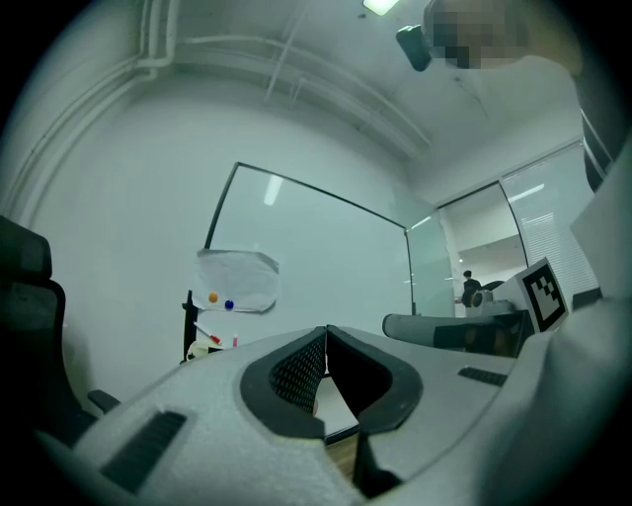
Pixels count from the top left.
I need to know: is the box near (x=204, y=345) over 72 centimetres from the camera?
nope
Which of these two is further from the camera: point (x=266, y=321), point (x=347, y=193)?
point (x=347, y=193)
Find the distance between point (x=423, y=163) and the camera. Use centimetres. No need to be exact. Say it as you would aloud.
one hundred ninety-six centimetres
